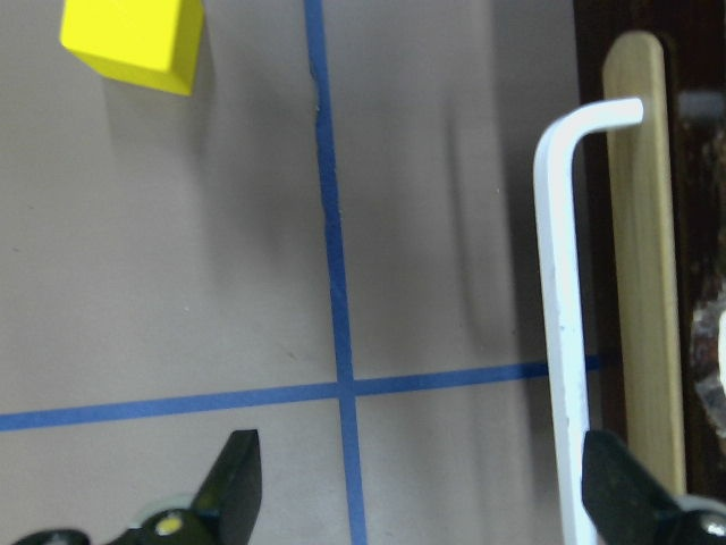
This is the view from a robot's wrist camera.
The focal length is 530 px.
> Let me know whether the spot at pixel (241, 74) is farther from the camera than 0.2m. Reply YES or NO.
YES
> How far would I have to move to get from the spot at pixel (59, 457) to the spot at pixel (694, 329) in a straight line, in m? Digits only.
0.32
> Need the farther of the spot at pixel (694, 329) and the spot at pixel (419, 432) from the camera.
spot at pixel (419, 432)
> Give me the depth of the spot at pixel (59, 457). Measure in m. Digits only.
0.30
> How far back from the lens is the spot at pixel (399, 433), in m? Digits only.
0.32
